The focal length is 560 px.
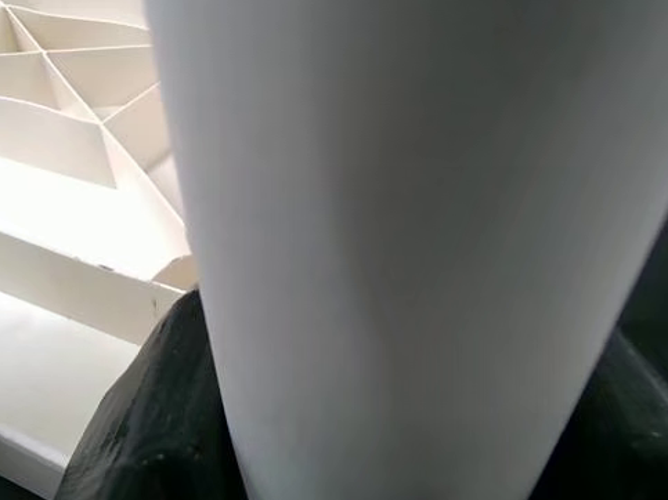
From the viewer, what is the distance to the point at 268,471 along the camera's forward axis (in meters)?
0.060

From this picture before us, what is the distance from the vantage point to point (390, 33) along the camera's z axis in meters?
0.043

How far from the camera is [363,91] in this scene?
4.6cm

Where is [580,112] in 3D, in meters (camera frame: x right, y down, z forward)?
(0.020, -0.011, 0.046)

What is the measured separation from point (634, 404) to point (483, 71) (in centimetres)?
3.9

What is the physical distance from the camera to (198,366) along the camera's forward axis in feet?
0.200

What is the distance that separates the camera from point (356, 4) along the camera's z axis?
43 mm

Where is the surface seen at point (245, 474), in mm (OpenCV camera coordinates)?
(-10, 25, 62)

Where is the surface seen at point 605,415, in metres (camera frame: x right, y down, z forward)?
(0.028, 0.017, 0.059)

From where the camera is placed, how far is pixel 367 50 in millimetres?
44

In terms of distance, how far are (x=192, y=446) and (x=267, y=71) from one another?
37mm

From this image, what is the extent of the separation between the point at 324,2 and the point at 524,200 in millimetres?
24

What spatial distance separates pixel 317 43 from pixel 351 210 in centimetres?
1.5

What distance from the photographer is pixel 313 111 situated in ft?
0.156

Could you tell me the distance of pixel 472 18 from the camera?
0.042 metres

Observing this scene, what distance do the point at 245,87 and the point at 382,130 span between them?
1.3 cm

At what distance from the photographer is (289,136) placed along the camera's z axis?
4.9cm
